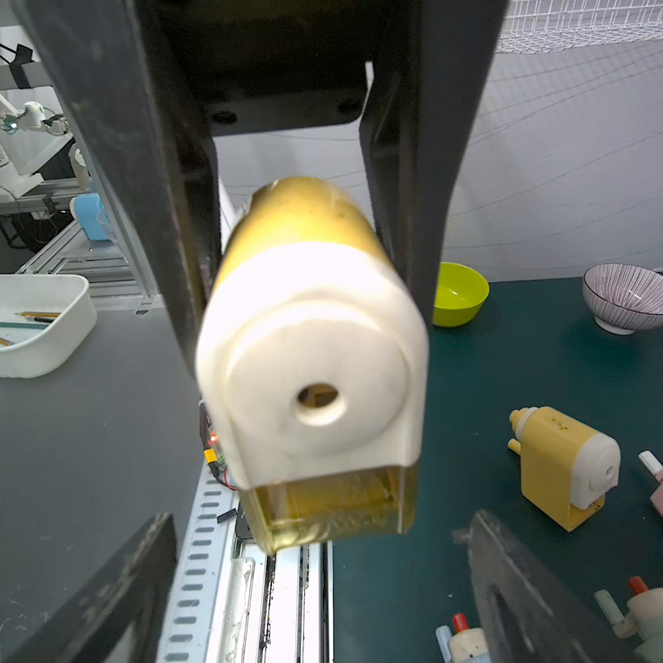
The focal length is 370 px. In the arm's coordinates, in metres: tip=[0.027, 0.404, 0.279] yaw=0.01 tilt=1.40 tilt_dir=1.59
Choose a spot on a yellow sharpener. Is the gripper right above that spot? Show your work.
Yellow sharpener: pixel (569, 457)
Where the gripper would land: (319, 535)
Offset right in the image ≈ 0.196 m
Offset up in the image ≈ 0.139 m
Image right, in the arm's axes = (cos(yaw), sin(yaw)) = (cos(0.01), sin(0.01)) = (1.000, 0.010)
Image up, in the arm's axes = (-sin(yaw), cos(yaw)) = (-0.010, 1.000)
Move = offset right · image right + offset up · image up = 0.196 · (1.000, 0.010) + 0.139 · (-0.010, 1.000) = (0.195, 0.141) m
Goal = tip + move = (0.027, 0.404) + (0.195, 0.141) = (0.222, 0.545) m
Distance to move = √(0.195² + 0.141²) = 0.241 m
Lined up (within 0.02 m)? 0.241 ≥ 0.02, so no
